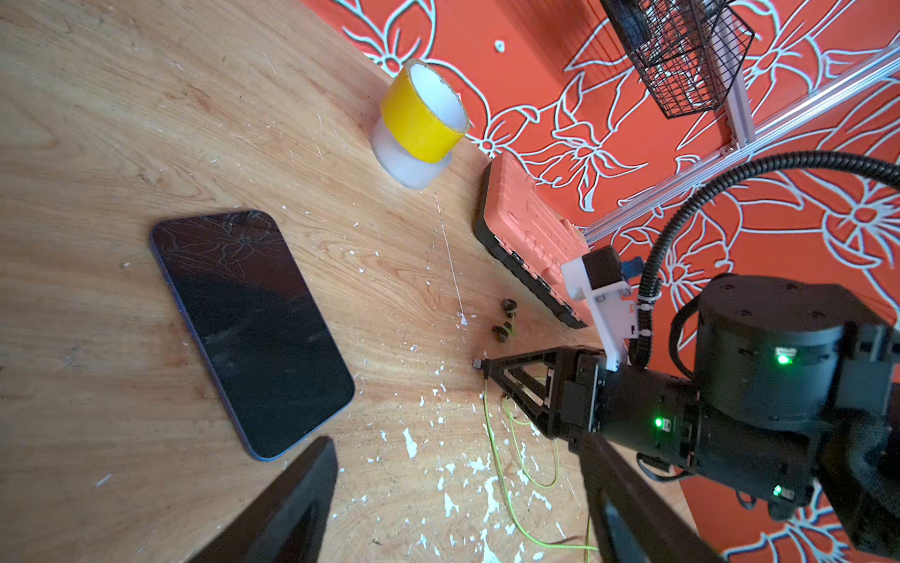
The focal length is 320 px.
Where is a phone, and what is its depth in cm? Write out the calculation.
Position in the image: (279, 372)
Edge pixels: (203, 216), (308, 433)
Apparent size = √((308 − 203)² + (433 − 216)²) = 241 px
Real size ≈ 14.8 cm
Distance from the camera = focal length × real size / apparent size = 320 × 14.8 / 241 = 19.7 cm
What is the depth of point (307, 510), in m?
0.080
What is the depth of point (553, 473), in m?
0.345
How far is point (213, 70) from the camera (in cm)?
26.2
